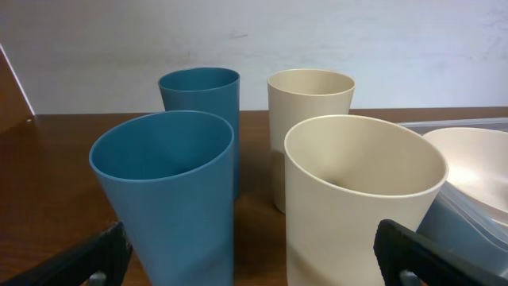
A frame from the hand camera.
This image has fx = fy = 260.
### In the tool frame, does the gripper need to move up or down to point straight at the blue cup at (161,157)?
down

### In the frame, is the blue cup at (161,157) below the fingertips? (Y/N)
N

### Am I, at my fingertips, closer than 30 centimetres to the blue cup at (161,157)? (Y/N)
Y

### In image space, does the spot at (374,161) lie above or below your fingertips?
above

